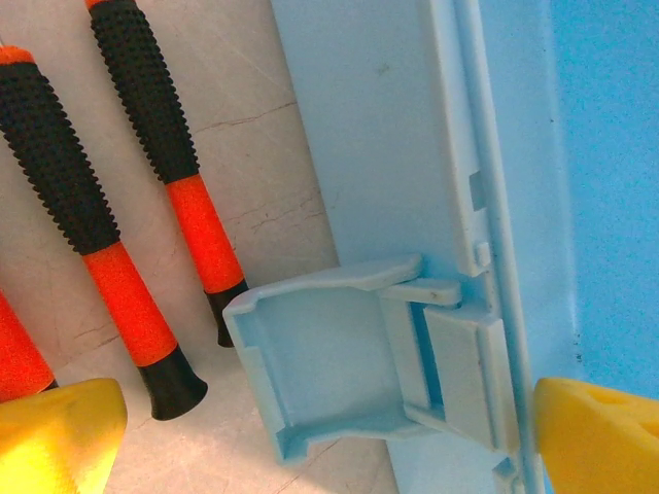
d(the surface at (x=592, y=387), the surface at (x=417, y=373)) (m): 0.036
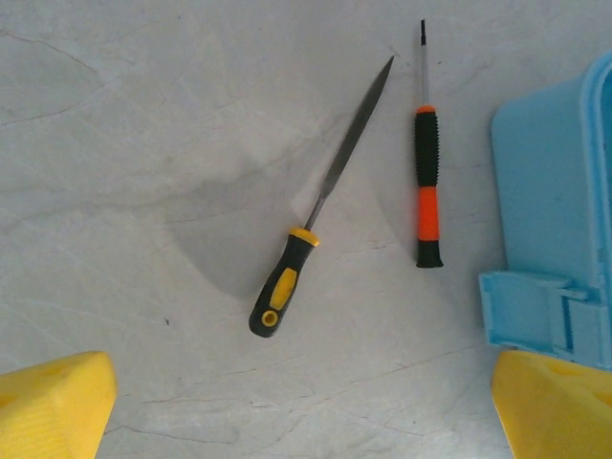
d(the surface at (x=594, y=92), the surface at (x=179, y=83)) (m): 0.196
